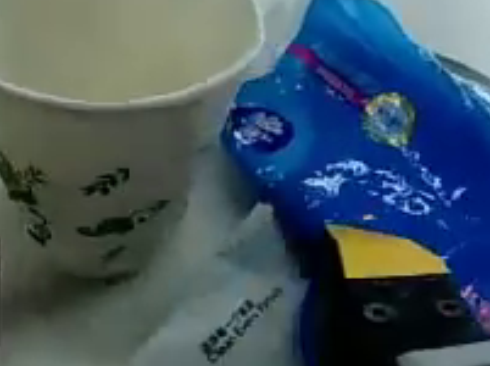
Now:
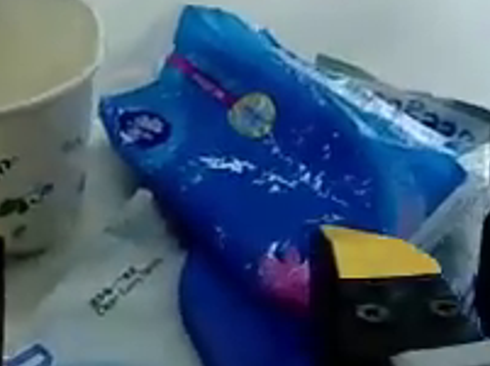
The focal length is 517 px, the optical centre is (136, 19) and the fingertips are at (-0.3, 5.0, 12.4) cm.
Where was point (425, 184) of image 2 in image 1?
out of view
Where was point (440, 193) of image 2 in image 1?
out of view
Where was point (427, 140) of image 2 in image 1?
out of view
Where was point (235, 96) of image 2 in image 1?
[367, 95]
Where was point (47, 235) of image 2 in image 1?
[143, 258]
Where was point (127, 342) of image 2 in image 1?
out of view
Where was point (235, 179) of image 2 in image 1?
[368, 194]
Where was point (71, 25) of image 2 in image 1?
out of view
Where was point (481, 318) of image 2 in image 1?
out of view
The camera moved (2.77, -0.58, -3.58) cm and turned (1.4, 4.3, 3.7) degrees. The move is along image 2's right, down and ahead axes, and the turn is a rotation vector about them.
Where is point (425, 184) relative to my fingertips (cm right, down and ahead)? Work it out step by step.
In image 1: out of view, so can't triangulate
Depth by eye ≈ 13.8 cm
Right of the camera ≈ 9.1 cm
Down from the camera ≈ 5.2 cm
Offset = (right, down, depth) − fingertips = (9.1, 5.2, 13.8) − (-0.3, 5.0, 12.4) = (9.4, 0.2, 1.4) cm
If I closed now, would that point be between the fingertips? no
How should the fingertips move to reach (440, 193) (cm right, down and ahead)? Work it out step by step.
In image 1: out of view, so can't triangulate
Depth by eye ≈ 13.3 cm
Right of the camera ≈ 9.4 cm
Down from the camera ≈ 5.4 cm
Offset = (right, down, depth) − fingertips = (9.4, 5.4, 13.3) − (-0.3, 5.0, 12.4) = (9.7, 0.4, 0.9) cm
If I closed now, would that point be between the fingertips? no
